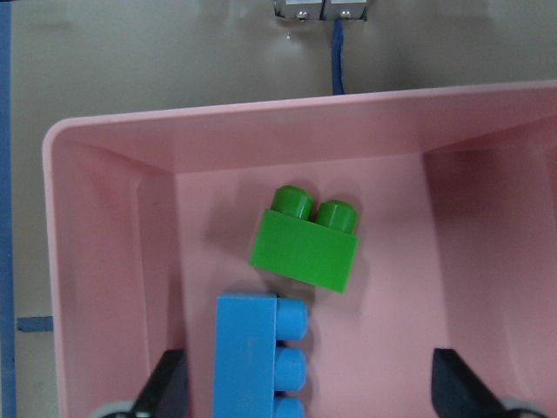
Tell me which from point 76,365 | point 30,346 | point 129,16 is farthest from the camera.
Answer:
point 129,16

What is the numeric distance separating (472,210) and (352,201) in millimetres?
88

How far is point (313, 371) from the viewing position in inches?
11.26

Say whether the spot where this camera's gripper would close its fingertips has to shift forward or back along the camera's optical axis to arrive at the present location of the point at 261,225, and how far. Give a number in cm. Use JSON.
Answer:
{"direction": "forward", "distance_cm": 10.0}

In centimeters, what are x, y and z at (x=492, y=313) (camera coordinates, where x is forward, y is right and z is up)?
(29.0, 15.2, -7.4)

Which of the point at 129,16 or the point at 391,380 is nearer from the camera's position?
the point at 391,380

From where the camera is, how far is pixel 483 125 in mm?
251

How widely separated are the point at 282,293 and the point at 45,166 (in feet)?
0.555

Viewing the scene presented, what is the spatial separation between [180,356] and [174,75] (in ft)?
0.747

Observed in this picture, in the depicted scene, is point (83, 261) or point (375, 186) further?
point (375, 186)

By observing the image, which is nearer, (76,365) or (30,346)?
(76,365)

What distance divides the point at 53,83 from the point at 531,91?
0.313 meters

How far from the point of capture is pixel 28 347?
0.932 ft

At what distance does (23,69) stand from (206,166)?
16.1 cm

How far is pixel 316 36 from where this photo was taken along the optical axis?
1.006ft

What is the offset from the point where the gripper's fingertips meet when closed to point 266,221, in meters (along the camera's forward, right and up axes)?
(0.100, -0.021, 0.050)

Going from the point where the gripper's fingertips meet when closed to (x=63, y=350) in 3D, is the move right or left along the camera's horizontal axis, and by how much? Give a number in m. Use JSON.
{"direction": "left", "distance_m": 0.112}

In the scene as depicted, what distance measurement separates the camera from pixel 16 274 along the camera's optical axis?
288mm

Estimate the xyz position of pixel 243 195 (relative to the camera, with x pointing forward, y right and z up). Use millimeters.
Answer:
(294, -27, 11)

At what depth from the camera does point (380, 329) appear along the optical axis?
11.33 inches

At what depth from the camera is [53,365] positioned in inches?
11.15

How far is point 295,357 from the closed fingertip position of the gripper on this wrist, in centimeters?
10.8

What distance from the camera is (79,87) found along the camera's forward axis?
30.0 cm

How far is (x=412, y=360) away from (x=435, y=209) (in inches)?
4.30

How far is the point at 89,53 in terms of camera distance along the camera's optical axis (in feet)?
0.993

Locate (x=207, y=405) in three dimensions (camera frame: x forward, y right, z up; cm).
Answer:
(28.3, -5.1, -13.7)

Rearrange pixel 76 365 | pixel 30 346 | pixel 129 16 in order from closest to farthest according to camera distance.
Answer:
pixel 76 365
pixel 30 346
pixel 129 16
